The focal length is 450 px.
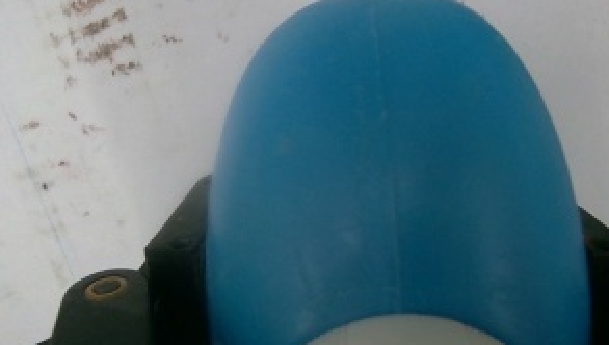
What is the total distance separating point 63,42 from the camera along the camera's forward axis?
0.217 m

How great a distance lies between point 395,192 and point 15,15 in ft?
0.732

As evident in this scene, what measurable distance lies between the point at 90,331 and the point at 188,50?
168 mm

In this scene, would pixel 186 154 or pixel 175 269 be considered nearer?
pixel 175 269

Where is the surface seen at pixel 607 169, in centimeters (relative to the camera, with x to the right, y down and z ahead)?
(14.0, -0.1, 20.1)

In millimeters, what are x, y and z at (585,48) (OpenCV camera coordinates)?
(122, -54, 190)

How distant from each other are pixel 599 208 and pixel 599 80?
6.0 centimetres

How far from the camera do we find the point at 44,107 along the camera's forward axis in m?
0.226

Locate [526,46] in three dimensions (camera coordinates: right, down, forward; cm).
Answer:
(9.8, -5.5, 19.3)

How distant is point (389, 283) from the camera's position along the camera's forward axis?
0.212 ft

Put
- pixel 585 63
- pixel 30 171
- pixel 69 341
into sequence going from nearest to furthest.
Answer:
pixel 69 341 < pixel 585 63 < pixel 30 171

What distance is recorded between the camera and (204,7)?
20.6 cm

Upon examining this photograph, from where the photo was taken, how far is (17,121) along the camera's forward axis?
0.753ft

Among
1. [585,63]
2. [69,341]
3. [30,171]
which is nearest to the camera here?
[69,341]

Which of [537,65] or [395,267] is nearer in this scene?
[395,267]

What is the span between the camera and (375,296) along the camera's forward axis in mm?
64

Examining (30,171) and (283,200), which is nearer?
(283,200)

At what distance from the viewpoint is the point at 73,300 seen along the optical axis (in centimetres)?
7.3

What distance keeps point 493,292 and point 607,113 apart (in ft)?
0.577

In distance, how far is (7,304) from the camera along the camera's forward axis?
0.851 feet

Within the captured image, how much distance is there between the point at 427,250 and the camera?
6.6 centimetres
